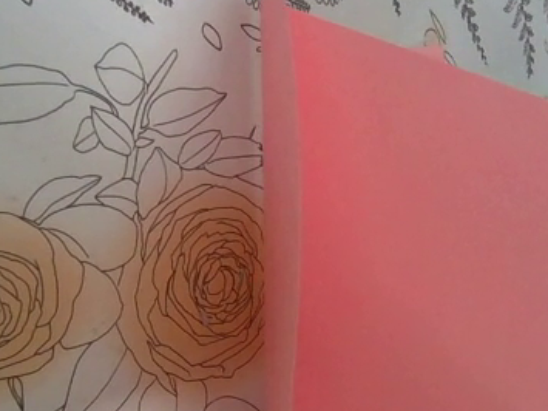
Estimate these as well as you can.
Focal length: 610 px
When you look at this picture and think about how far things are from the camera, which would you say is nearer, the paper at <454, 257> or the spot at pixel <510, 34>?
The paper at <454, 257>.
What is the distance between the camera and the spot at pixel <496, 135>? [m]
0.107 m.
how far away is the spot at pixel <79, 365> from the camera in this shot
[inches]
3.9 in.
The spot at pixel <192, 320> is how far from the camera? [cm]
11.5 cm.
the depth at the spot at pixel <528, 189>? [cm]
10.5 cm.
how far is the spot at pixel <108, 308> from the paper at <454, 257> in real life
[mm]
62 mm.
